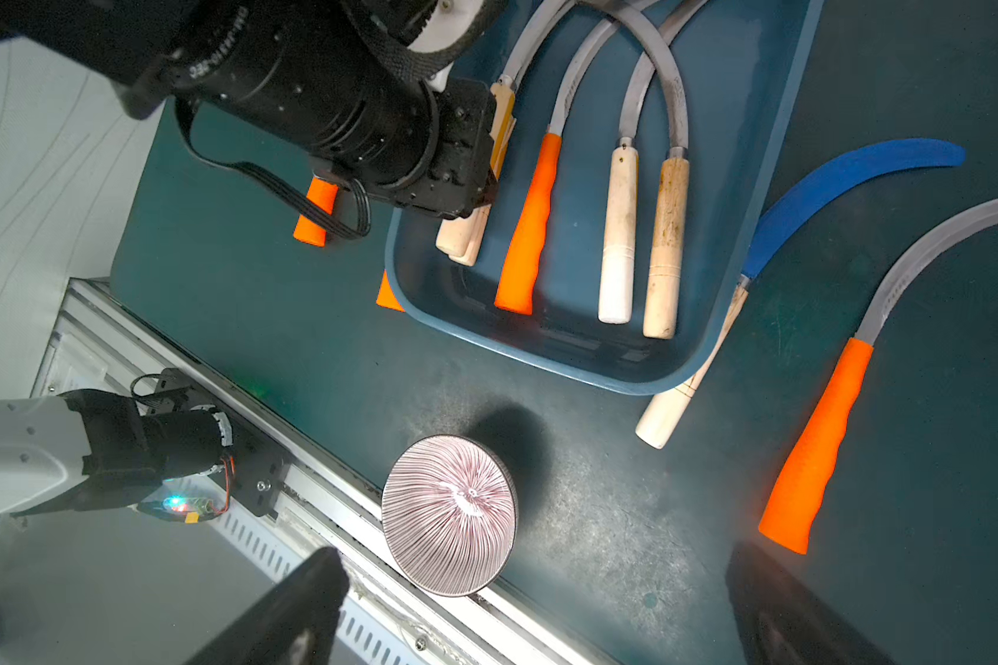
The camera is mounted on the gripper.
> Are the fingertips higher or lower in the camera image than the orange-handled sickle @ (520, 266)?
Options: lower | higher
lower
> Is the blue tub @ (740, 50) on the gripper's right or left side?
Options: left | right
right
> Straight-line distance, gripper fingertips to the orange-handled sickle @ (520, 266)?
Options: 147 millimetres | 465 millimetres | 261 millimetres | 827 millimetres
261 millimetres
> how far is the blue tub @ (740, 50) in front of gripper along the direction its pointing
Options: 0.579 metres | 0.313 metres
0.313 metres
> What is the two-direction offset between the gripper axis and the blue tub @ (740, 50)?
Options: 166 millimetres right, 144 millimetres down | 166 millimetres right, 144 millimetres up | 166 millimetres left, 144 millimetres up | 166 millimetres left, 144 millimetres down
166 millimetres right, 144 millimetres up
